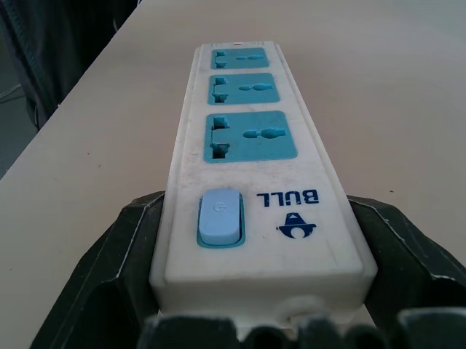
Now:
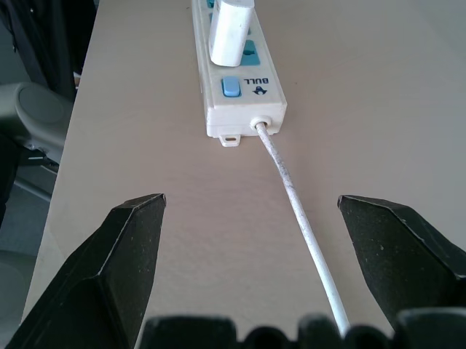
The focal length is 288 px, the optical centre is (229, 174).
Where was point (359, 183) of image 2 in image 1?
out of view
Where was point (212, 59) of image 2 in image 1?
moved
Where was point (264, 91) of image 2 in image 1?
moved
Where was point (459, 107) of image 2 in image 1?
out of view
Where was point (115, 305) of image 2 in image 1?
on the gripper
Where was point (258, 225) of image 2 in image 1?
out of view
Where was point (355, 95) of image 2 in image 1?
out of view
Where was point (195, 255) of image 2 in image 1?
out of view
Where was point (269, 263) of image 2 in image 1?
out of view
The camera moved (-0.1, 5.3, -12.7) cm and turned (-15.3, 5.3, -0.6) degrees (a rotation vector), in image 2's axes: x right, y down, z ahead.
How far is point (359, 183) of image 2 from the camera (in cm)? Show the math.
Match in image 1: out of view, so can't triangulate
Depth ≈ 23.2 cm
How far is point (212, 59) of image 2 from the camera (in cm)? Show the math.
Match in image 1: it moved, so can't triangulate
Depth ≈ 22.8 cm
